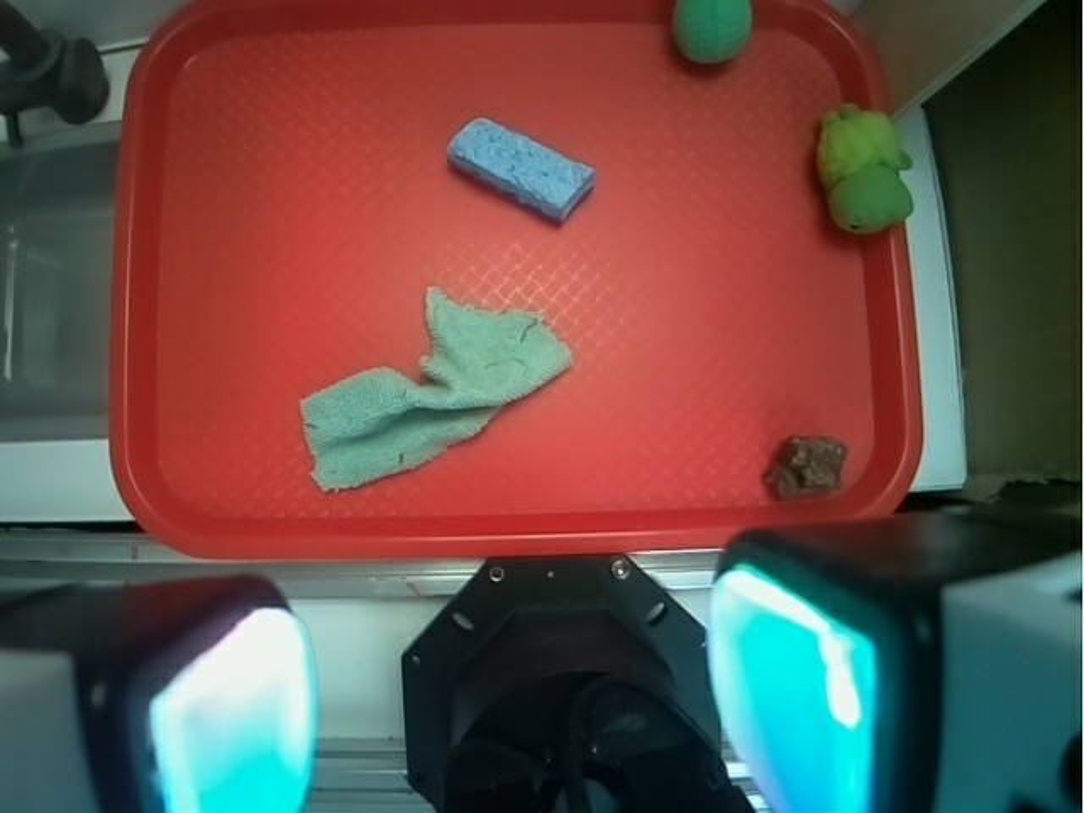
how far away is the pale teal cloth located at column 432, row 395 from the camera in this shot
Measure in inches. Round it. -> 10 in
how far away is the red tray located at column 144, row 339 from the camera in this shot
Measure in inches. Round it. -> 11 in
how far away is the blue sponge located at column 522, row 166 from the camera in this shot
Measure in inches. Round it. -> 11 in
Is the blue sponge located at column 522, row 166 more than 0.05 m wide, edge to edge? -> no
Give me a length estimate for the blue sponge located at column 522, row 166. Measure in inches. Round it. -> 3 in
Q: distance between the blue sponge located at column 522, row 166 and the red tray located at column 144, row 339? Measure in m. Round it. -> 0.21 m
